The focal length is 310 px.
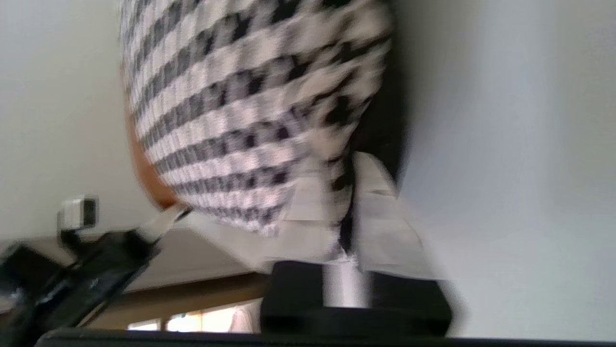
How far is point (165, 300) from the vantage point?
59.2cm

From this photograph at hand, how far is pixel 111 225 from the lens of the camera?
525 millimetres

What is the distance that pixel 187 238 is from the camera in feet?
1.99

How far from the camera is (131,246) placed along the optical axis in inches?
16.04

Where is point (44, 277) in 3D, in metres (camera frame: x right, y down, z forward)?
(-0.345, 0.133, 0.395)

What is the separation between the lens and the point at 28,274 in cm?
39.0

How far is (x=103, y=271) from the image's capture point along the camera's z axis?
40.2 cm

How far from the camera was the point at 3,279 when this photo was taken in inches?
14.82

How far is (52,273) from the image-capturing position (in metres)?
0.40

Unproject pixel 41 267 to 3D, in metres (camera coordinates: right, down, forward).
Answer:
(-0.350, 0.122, 0.398)

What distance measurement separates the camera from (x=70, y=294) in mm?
397

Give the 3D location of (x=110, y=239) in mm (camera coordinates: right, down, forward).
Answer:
(-266, 87, 408)
